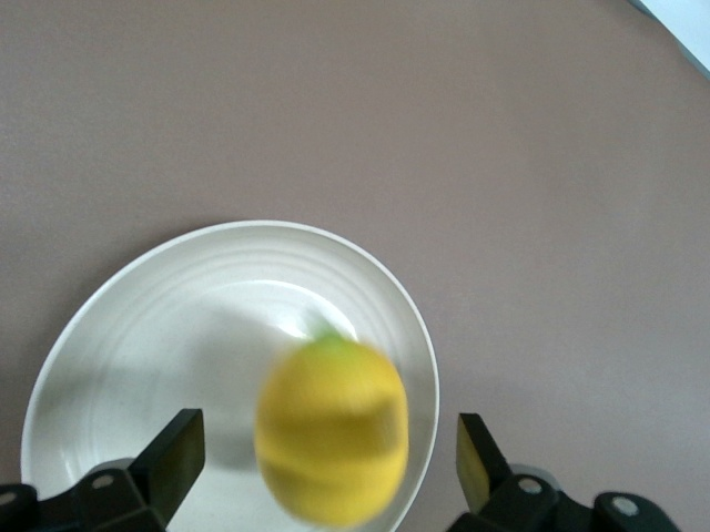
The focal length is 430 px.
Give me the depth of the lemon @ (x=330, y=430). [cm] Digits only.
=> 17
